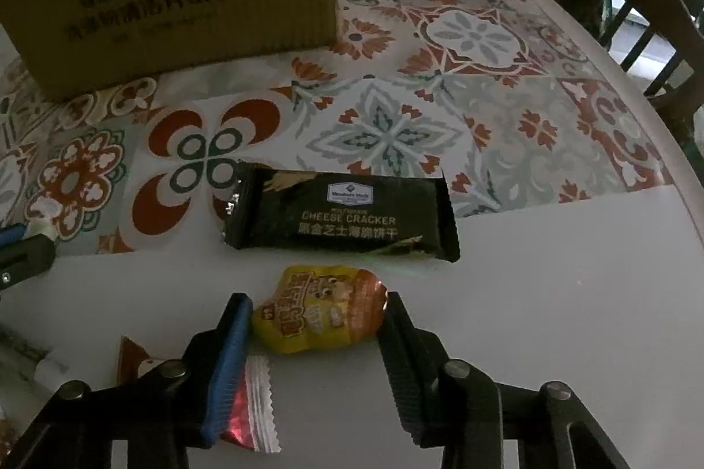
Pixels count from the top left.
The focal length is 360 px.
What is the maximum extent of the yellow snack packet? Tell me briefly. Somewhere around 4.2 cm.
